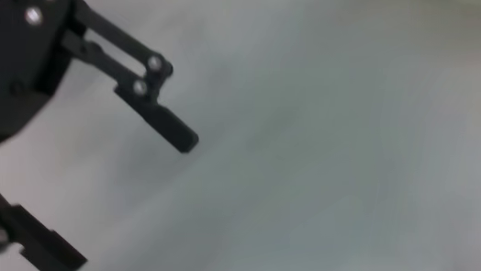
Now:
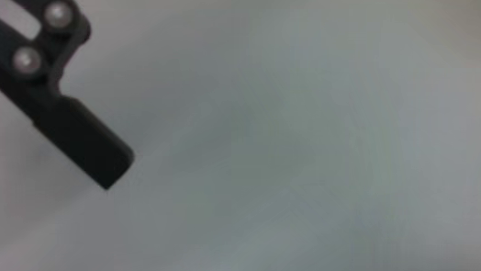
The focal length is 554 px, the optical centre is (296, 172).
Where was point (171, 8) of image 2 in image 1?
[242, 40]
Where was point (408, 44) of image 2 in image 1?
[413, 53]
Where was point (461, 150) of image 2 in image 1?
[453, 129]
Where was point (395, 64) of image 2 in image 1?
[404, 69]
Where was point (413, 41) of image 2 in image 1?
[417, 51]
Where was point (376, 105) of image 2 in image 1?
[390, 99]
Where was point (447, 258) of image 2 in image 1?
[442, 210]
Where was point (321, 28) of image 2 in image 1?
[349, 45]
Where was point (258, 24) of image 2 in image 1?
[303, 46]
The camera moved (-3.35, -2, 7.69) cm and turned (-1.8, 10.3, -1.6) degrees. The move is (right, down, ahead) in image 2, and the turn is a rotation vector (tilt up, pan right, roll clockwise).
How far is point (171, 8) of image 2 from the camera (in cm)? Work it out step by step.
Same point in image 1: (242, 40)
Lens distortion: small
With the camera's turn undone = (242, 40) rotated by (1.8, -10.3, 1.6) degrees = (142, 14)
Shift in x = 142 - 171 = -29 px
Pixels from centre = 142 - 296 = -154 px
Depth = (focal length × move right - pixels from centre × move ahead) / shift = (554 × (-3.35) - (-154) × 7.69) / (-29) = (-1855.9 - (-1184.26)) / (-29) = -671.64 / (-29) = 23.2 cm
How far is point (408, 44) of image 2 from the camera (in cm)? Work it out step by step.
Same point in image 1: (413, 53)
Lens distortion: small
With the camera's turn undone = (413, 53) rotated by (1.8, -10.3, 1.6) degrees = (316, 39)
Shift in x = 316 - 408 = -92 px
Pixels from centre = 316 - 296 = 20 px
Depth = (focal length × move right - pixels from centre × move ahead) / shift = (554 × (-3.35) - 20 × 7.69) / (-92) = (-1855.9 - 153.8) / (-92) = -2009.7 / (-92) = 21.8 cm
